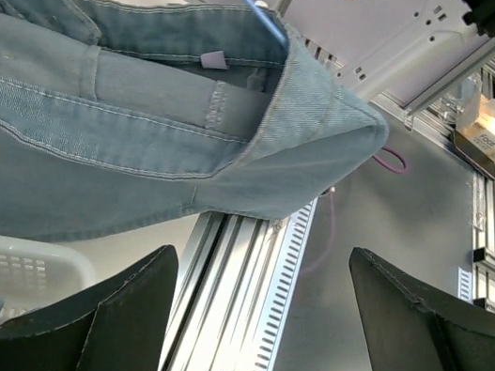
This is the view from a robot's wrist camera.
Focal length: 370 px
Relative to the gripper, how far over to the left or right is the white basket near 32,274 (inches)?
9.3 inches to the left
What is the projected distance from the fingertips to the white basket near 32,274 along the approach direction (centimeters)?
~9.9 centimeters
